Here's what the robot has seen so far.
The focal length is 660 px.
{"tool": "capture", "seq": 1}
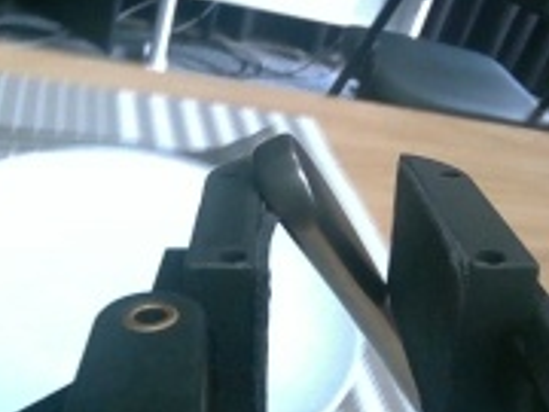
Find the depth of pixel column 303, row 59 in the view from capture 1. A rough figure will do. 93 inches
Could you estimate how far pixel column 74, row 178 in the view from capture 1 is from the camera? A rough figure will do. 14 inches
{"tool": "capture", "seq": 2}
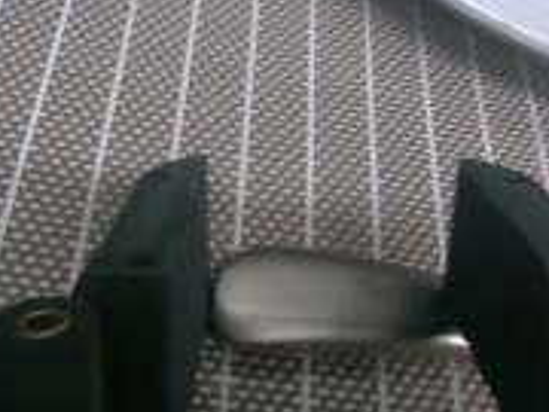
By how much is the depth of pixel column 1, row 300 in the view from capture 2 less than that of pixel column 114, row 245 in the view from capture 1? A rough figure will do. 9 inches
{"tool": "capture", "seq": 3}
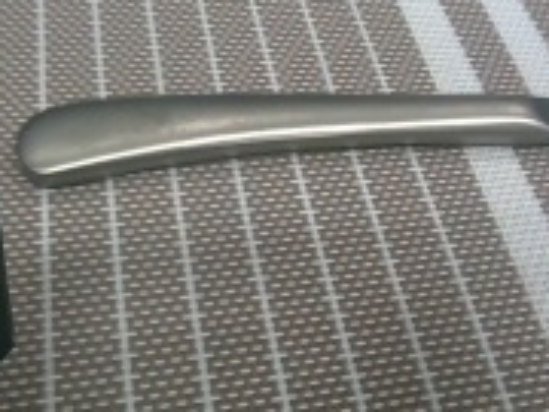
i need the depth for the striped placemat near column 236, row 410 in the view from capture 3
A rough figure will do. 4 inches
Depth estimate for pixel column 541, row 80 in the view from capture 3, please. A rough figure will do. 6 inches
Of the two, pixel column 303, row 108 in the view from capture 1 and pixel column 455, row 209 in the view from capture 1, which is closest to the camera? pixel column 455, row 209 in the view from capture 1
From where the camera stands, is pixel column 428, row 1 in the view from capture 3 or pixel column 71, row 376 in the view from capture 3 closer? pixel column 71, row 376 in the view from capture 3
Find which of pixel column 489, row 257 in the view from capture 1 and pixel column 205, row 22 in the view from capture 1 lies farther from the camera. pixel column 205, row 22 in the view from capture 1
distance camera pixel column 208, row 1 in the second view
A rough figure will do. 6 inches
